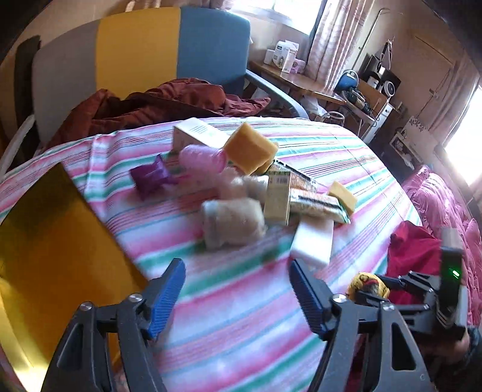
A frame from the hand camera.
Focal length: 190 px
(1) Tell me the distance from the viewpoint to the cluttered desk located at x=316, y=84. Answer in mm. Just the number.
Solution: 993
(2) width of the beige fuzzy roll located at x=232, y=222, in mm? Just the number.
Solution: 72
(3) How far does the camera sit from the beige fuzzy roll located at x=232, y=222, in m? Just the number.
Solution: 0.209
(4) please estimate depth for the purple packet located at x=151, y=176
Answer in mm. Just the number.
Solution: 234
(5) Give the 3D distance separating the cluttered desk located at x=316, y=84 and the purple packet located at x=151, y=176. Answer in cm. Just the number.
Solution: 131.4
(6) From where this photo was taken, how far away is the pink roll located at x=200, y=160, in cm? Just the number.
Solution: 24.3
